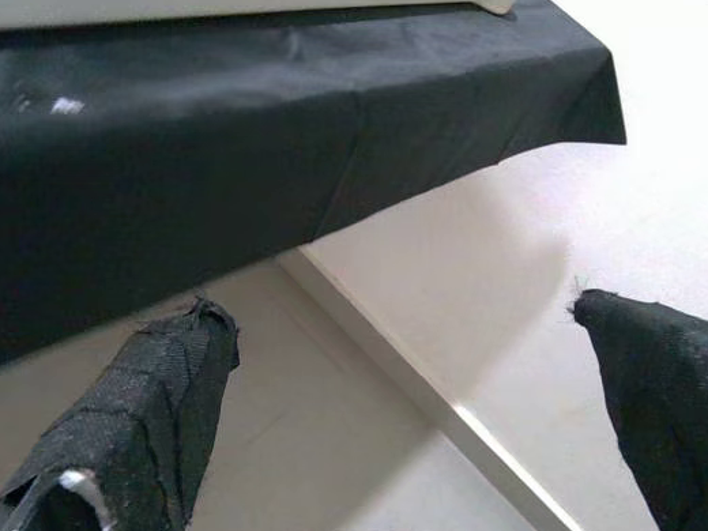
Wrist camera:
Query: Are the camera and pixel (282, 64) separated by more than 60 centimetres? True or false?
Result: false
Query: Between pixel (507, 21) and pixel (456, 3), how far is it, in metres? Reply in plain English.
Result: The vector from pixel (456, 3) to pixel (507, 21) has a length of 0.053 metres.
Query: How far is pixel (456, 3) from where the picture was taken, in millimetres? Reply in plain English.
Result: Pixel (456, 3) is at a depth of 400 millimetres.
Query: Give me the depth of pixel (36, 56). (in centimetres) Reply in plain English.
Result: From where the picture was taken, pixel (36, 56) is about 17.2 centimetres away.
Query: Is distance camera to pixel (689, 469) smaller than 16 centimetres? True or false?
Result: true
